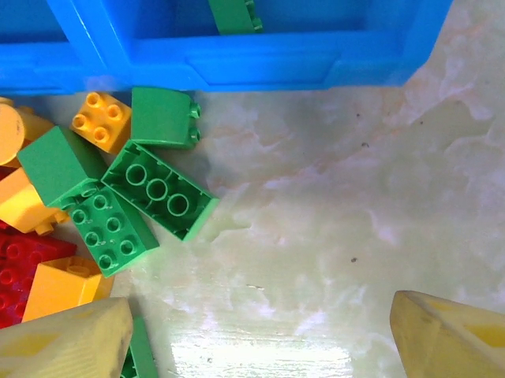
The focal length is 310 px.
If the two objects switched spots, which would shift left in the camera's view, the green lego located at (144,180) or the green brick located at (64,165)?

the green lego

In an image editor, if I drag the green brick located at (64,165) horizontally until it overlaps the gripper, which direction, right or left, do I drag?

right

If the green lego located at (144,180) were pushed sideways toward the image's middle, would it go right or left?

right

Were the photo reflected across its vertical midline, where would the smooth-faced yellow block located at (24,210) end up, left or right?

right

